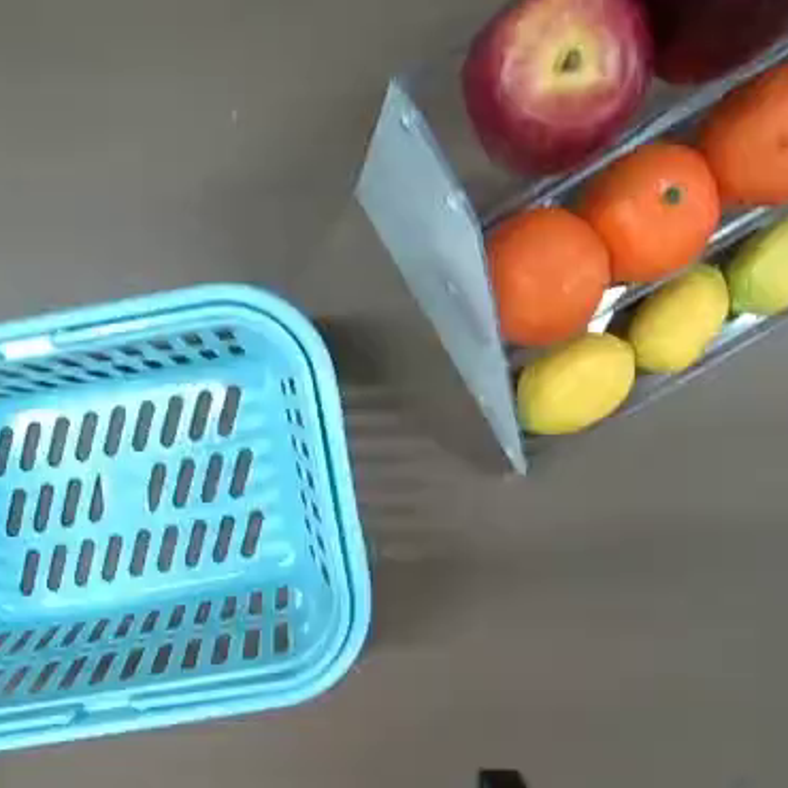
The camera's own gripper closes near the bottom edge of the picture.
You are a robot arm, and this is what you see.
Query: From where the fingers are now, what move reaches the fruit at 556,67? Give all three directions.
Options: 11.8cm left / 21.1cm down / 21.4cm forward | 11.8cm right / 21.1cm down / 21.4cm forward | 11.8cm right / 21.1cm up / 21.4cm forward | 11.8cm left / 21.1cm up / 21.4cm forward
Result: 11.8cm right / 21.1cm up / 21.4cm forward
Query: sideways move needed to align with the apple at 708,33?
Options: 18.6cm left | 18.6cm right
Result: 18.6cm right
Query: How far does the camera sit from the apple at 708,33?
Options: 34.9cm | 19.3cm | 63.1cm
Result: 34.9cm
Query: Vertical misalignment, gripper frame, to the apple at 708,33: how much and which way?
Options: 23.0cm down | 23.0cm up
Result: 23.0cm up
